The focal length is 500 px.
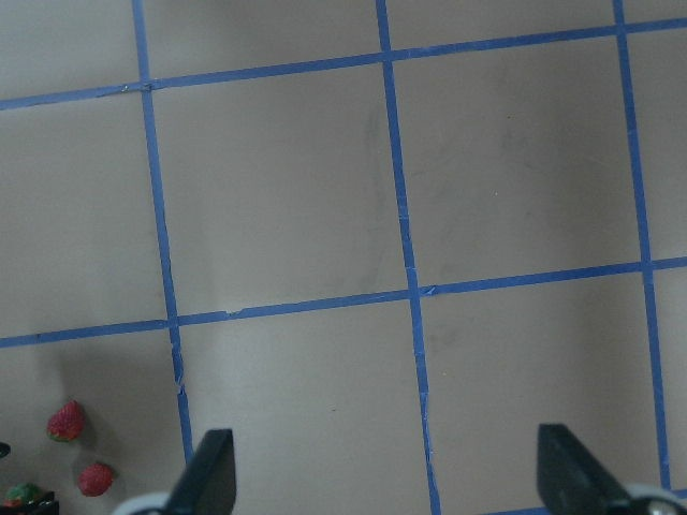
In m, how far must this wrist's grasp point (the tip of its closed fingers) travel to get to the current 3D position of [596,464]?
0.06

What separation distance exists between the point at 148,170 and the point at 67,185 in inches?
3.26

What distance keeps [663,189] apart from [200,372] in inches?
19.71

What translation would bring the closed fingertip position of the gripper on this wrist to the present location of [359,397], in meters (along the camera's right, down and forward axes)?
(0.002, 0.082, 0.342)

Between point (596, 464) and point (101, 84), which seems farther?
point (101, 84)

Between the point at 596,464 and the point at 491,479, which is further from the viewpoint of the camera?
the point at 491,479

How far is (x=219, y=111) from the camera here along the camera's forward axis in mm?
495

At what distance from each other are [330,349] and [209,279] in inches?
5.48

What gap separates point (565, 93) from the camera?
1.628 feet

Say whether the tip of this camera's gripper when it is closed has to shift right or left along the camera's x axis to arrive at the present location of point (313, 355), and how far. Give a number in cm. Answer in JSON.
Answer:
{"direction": "left", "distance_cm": 4.3}

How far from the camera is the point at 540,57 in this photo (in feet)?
1.62

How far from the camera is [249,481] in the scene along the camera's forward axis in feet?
1.65

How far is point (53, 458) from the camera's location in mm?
502

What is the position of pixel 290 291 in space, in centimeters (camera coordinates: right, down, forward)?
(-5.5, 3.2, 50.0)

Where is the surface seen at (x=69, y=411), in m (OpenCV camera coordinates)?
(-0.270, 0.149, 0.486)

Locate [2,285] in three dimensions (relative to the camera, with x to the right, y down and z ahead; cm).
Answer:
(-34.3, 2.7, 49.7)

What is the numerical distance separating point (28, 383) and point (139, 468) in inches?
5.52

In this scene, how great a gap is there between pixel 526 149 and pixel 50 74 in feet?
1.57

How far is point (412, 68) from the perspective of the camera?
49.5cm

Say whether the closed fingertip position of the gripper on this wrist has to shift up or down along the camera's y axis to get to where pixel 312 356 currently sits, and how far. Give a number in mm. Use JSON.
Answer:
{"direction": "down", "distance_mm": 40}

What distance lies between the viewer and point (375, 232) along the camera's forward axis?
0.50 m

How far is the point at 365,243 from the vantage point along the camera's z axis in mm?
499

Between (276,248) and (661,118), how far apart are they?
1.335ft

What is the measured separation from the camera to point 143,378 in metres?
0.50

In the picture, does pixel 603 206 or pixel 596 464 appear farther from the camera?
pixel 603 206
